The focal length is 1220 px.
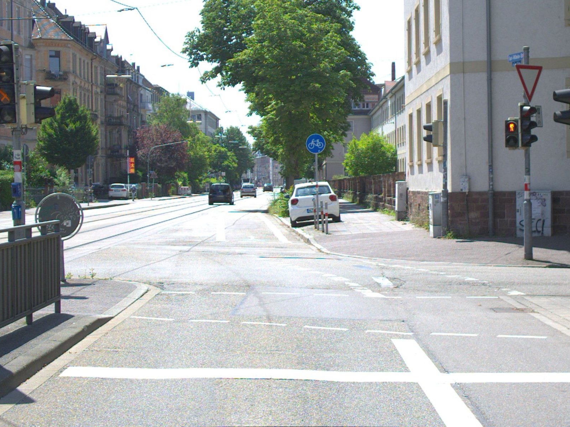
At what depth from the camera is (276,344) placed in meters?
11.9

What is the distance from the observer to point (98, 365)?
10181 mm

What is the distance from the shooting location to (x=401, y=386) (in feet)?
31.1

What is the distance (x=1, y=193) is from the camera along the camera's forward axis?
64373 millimetres

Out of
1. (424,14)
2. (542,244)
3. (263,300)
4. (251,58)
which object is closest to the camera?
(263,300)

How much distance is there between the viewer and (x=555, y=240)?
27.1m

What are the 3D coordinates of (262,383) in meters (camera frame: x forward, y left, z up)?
(9.42, 0.17, -1.30)

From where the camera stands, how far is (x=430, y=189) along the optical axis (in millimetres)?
36306

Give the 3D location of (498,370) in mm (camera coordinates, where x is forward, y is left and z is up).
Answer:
(10231, -1789, -1314)

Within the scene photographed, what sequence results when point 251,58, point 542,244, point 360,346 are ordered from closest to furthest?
point 360,346
point 542,244
point 251,58

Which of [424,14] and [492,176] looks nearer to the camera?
[492,176]

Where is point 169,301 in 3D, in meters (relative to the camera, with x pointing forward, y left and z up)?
(15.94, 1.51, -1.14)

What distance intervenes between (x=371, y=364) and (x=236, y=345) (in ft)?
5.23

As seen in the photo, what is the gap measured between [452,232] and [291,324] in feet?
53.0

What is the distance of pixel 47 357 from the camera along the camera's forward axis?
10.0m

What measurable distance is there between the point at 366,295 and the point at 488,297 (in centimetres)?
171

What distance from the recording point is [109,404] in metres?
8.52

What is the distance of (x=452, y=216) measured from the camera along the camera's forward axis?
29.3 meters

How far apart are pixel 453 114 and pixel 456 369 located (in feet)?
70.6

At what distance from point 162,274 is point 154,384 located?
10.4m

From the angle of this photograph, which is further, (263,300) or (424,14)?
(424,14)

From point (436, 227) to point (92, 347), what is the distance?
22.9 metres

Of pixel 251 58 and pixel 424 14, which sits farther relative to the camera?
pixel 251 58
